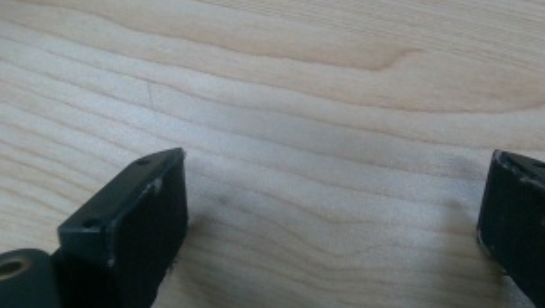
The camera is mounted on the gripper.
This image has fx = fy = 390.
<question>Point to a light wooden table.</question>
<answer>x=346, y=58</answer>
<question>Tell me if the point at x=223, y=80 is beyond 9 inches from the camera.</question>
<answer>No.</answer>
